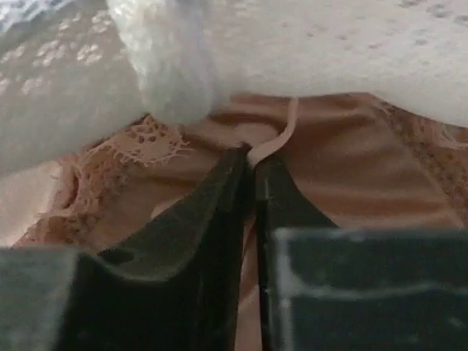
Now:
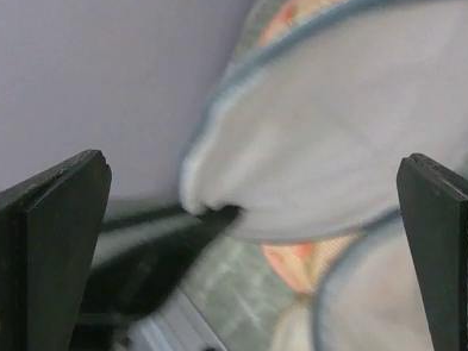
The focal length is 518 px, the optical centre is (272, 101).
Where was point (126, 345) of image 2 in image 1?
moved
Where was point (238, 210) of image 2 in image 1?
moved
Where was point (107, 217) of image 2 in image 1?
moved
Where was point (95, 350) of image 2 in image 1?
moved
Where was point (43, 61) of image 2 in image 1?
out of view
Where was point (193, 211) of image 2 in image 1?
moved
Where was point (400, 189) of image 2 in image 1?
on the gripper
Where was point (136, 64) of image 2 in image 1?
out of view
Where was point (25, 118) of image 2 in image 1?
out of view
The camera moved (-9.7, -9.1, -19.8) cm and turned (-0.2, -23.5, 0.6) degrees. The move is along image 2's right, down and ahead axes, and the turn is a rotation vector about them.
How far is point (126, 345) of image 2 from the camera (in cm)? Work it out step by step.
Same point in image 1: it moved, so can't triangulate
Depth by eye ≈ 24.9 cm
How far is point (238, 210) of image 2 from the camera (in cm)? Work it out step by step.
Same point in image 1: it moved, so can't triangulate
Depth by eye ≈ 21.8 cm
